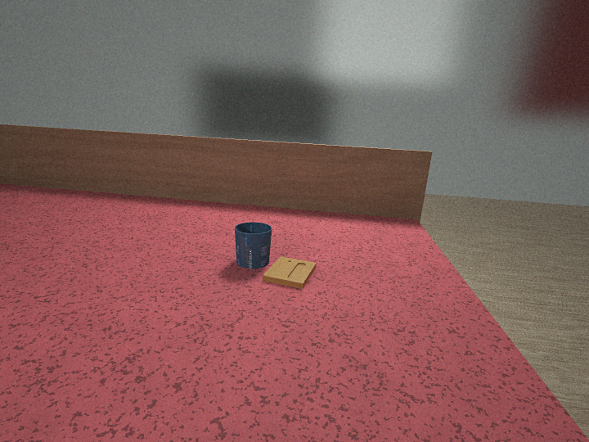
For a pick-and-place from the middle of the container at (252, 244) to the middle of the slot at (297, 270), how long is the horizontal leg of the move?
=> 11.8 cm.
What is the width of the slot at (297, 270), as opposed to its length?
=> 1.9 cm.
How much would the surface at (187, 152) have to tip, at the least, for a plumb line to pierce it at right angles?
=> 90°.
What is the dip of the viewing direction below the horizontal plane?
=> 17°.
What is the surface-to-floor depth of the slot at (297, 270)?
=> 0.4 cm.
